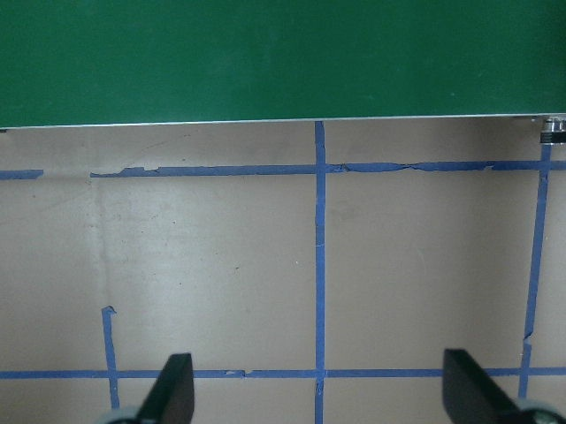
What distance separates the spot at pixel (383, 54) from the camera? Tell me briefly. Close to 35 cm.
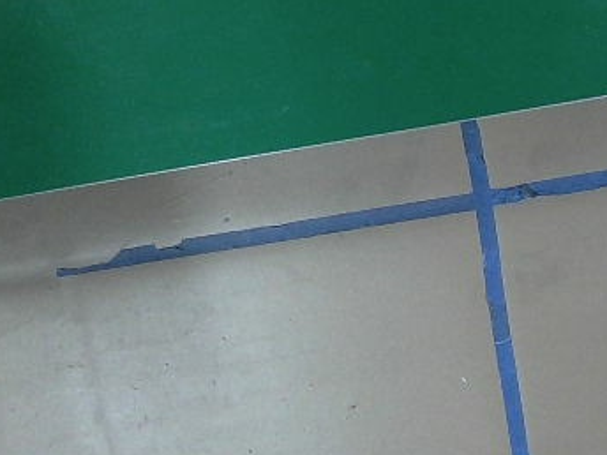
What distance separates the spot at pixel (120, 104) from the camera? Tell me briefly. Close to 41 cm.
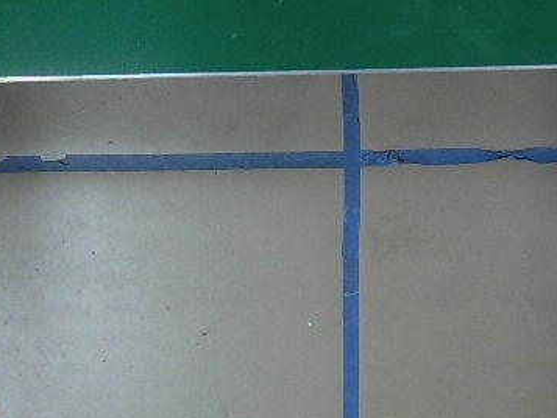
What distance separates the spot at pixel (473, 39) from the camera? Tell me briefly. Close to 36 cm.
